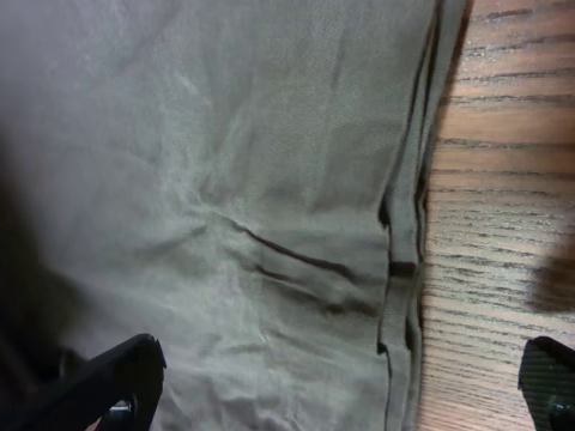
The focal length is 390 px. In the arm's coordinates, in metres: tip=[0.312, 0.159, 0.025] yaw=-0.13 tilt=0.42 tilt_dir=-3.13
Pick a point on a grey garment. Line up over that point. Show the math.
Grey garment: pixel (210, 125)
Where the gripper would land: (384, 280)
Offset right in the image ≈ -0.061 m
Offset up in the image ≈ 0.042 m
Image right, in the arm's axes = (cos(yaw), sin(yaw)) = (cos(-0.13), sin(-0.13)) = (0.992, -0.130)
Image up, in the arm's axes = (-sin(yaw), cos(yaw)) = (0.130, 0.992)
Move = offset right × image right + offset up × image up = -0.061 × (0.992, -0.130) + 0.042 × (0.130, 0.992) = (-0.055, 0.050) m
Target = tip + move = (0.312, 0.159) + (-0.055, 0.050) = (0.257, 0.209) m
Distance to move = √((-0.055)² + 0.050²) = 0.074 m
Lined up before moving (within 0.02 m)? 0.074 ≥ 0.02, so no
